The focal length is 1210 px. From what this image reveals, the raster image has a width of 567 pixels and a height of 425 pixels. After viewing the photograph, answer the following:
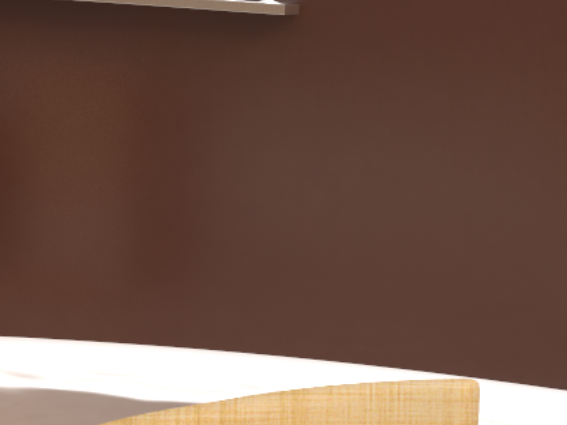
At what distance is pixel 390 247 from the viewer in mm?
4415

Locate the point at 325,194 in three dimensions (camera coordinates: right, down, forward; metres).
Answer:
(0.15, -0.07, 4.44)

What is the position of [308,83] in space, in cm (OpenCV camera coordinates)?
(9, -46, 439)

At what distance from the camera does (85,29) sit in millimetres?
4487

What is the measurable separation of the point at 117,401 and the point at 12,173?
3.09ft

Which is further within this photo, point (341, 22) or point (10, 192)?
point (10, 192)

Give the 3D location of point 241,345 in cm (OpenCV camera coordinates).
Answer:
(-15, 50, 461)

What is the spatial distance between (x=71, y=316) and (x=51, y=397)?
41 centimetres

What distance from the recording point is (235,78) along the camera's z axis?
4.44 metres

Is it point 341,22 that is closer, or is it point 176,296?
point 341,22

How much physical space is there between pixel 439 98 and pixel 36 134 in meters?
1.49

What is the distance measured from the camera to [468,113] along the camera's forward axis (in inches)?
167

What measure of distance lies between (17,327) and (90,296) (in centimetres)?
31

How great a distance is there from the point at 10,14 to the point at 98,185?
69 centimetres

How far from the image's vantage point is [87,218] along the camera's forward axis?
4612mm

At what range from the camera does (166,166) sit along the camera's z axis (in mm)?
4539

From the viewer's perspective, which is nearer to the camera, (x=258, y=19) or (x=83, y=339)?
(x=258, y=19)

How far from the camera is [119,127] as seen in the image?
14.9 ft

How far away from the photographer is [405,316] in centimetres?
444

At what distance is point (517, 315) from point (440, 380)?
2920 millimetres

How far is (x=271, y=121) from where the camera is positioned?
4.44m
